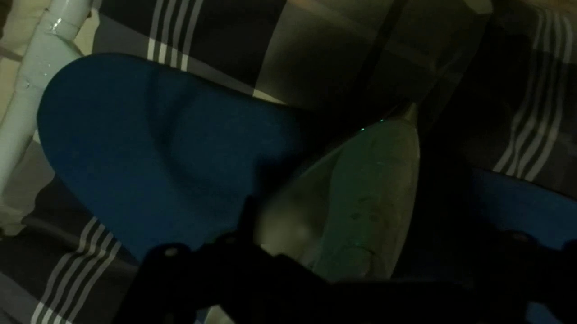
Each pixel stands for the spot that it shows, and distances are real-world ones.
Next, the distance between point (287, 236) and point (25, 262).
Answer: 0.269 meters.
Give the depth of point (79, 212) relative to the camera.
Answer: 0.311 meters.
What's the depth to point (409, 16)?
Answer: 0.266 meters.
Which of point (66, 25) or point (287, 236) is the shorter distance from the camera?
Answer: Point (287, 236).
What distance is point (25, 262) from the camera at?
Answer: 0.314 meters.
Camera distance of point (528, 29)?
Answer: 0.297 meters.
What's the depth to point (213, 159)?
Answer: 0.274 meters.
